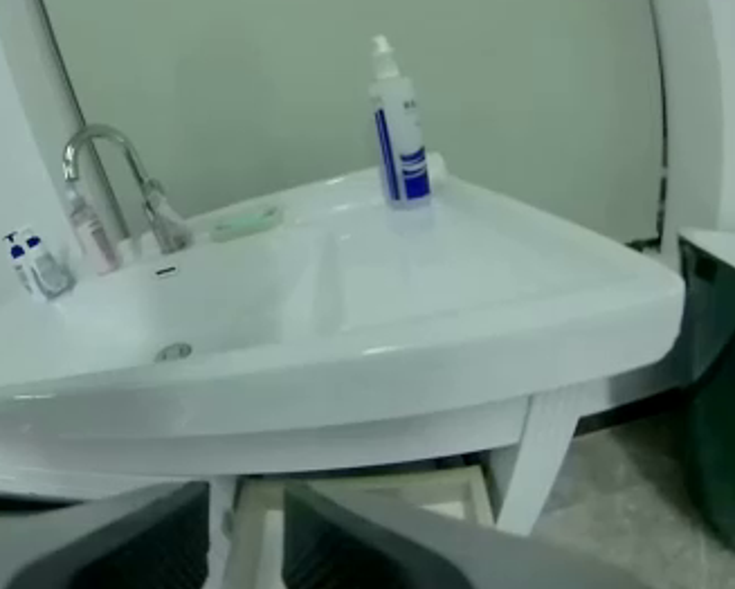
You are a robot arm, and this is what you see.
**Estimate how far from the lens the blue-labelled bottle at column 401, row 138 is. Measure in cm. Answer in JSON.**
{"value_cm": 46.5}

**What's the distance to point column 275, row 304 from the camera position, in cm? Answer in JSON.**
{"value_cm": 53.6}

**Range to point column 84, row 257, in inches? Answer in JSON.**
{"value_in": 22.6}

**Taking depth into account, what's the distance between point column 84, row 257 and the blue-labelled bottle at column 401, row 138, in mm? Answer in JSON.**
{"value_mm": 685}

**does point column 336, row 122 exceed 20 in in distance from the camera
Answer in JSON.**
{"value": true}

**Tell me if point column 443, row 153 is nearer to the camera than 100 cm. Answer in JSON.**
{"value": true}

